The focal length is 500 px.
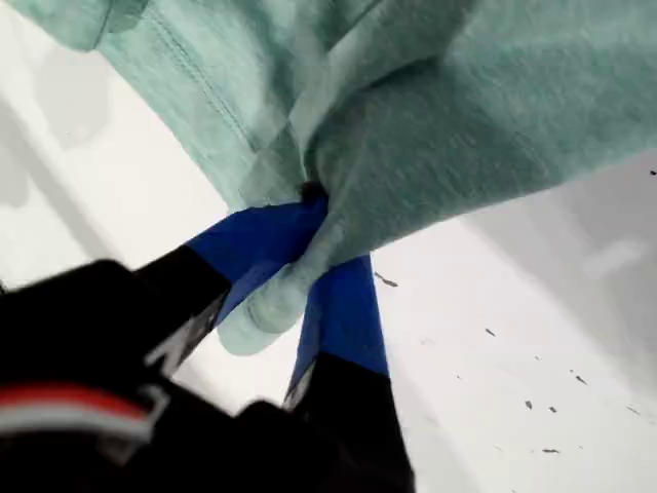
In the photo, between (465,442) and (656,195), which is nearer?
(656,195)

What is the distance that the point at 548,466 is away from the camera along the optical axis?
0.220 meters

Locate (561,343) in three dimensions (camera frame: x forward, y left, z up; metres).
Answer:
(0.183, -0.085, -0.035)

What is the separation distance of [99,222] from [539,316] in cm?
24.4

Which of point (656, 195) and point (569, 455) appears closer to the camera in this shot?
point (656, 195)

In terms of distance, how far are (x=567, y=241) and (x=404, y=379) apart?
0.107m

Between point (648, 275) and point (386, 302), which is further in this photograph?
point (386, 302)

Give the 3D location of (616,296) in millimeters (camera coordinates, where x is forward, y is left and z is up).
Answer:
(162, -93, -16)

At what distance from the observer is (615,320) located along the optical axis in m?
0.167

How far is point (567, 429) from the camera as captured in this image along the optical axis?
20.3cm

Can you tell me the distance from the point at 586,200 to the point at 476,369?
89 mm

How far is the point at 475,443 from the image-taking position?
23.6cm

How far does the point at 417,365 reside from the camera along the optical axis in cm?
22.7

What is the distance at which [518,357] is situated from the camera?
19.5 centimetres

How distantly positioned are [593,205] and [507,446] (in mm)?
127

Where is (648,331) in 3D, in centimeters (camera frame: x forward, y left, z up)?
(16.3, -10.4, -2.7)

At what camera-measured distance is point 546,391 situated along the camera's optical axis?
0.649 feet

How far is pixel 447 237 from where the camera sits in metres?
0.181

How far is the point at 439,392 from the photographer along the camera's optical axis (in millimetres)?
229

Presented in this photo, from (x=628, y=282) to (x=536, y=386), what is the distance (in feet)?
0.201

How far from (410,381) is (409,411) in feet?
0.073
